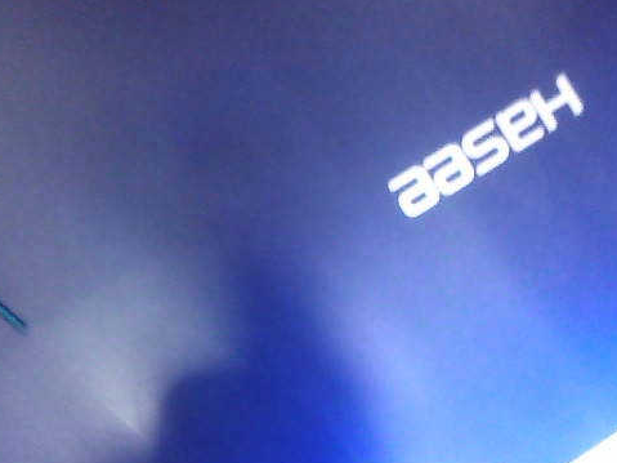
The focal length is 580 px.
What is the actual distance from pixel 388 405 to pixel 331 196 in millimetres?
49

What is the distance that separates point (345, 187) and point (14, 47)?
8.1 centimetres

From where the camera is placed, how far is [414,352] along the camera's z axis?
0.13 metres

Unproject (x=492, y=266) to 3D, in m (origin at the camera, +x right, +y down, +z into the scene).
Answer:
(0.042, 0.008, 0.135)

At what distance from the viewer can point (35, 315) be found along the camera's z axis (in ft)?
0.42

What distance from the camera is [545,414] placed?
13.2 cm

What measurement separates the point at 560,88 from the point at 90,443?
13.4cm

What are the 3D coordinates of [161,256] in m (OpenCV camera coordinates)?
(-0.033, 0.006, 0.132)

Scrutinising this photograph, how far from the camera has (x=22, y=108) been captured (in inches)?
5.23

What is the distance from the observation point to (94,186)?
0.434 ft

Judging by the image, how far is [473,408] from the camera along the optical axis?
0.13 metres

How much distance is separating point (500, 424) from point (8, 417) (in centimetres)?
11.0

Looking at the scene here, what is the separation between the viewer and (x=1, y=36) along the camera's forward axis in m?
0.13

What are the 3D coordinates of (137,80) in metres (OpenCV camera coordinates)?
(-0.039, -0.034, 0.135)

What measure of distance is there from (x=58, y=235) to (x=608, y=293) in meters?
0.13

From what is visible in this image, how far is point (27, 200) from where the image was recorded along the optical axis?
13.1cm

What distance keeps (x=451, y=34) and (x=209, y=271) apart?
7.8 cm

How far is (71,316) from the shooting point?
5.10 inches
